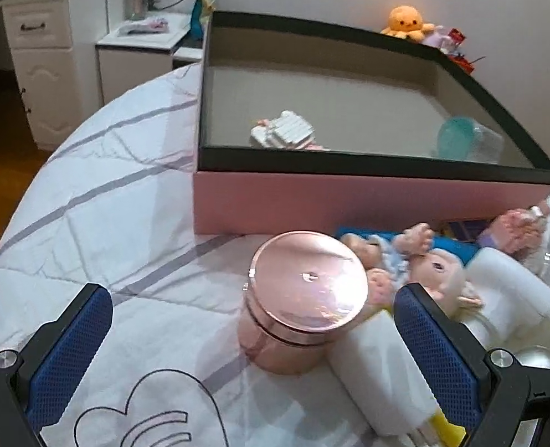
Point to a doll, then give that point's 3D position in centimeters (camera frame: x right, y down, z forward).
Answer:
(441, 266), at (8.3, 2.3, 15.7)

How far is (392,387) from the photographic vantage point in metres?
0.113

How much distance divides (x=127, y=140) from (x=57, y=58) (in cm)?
99.3

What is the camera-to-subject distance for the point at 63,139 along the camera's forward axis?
1.121 metres

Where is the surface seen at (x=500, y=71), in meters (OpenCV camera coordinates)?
(1.090, -0.678, 1.241)

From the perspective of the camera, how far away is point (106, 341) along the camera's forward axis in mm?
134

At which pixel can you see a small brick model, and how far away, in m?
(283, 131), 0.209 m

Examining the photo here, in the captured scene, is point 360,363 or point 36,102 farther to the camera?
point 36,102

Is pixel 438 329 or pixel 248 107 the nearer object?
pixel 438 329

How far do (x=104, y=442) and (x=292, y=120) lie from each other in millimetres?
211

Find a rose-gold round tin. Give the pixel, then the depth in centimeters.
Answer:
[303,299], 11.8 centimeters

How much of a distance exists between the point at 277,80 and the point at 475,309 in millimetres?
269

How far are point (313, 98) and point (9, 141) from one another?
59.12 inches

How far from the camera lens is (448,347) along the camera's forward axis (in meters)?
0.077

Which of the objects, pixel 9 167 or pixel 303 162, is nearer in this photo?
pixel 303 162

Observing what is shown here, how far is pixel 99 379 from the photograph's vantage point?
122mm

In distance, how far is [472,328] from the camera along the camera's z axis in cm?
14.8

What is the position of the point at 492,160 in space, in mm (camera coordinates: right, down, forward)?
(158, -41, 208)

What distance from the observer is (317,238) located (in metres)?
0.135

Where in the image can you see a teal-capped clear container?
(466, 139)

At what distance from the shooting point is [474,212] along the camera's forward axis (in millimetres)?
213
